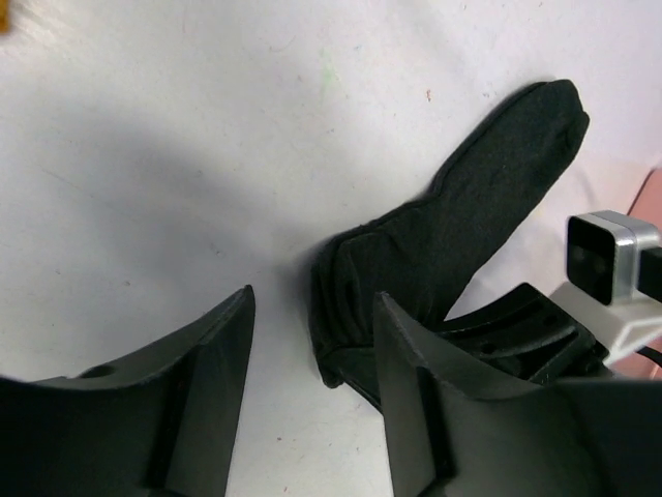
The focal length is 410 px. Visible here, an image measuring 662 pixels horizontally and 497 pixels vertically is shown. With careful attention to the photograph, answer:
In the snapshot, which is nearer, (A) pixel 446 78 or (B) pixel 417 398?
(B) pixel 417 398

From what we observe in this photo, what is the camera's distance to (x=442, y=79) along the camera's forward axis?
0.684ft

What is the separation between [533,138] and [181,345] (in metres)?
0.257

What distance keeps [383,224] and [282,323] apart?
7.3 centimetres

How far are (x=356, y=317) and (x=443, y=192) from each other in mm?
87

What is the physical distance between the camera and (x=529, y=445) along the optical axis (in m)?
0.039

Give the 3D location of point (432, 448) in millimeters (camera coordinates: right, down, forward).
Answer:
(16, 30, 61)

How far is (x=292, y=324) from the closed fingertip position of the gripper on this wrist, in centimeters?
5.9

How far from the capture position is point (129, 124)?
0.437 feet

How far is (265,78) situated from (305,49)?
0.070 feet

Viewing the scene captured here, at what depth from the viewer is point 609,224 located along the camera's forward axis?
0.695ft

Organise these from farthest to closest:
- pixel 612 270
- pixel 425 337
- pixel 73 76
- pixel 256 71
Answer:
pixel 612 270, pixel 256 71, pixel 73 76, pixel 425 337

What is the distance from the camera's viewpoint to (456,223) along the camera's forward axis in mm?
246

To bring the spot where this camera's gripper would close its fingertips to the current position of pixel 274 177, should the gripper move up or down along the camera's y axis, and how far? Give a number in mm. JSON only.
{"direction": "up", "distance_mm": 49}

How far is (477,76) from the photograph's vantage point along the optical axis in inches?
8.80

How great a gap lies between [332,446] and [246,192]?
178mm

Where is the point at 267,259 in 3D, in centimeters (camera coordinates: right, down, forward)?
(-2.8, 0.4, 18.2)

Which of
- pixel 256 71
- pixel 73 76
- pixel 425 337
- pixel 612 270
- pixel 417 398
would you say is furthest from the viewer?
pixel 612 270

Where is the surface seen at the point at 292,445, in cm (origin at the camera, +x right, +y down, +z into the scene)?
(-2.2, 11.3, 23.4)

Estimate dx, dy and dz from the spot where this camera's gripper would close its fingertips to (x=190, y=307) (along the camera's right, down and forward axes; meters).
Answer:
(-0.052, 0.005, 0.018)

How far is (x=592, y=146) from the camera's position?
332mm

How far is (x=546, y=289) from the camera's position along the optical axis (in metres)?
0.371

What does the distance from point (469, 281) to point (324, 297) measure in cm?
12.4

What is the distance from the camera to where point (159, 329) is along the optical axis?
163mm

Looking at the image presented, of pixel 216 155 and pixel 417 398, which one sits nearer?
pixel 417 398

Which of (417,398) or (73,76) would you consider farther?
(73,76)

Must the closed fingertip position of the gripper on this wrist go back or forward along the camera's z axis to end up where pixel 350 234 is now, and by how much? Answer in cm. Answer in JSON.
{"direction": "forward", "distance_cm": 5.5}
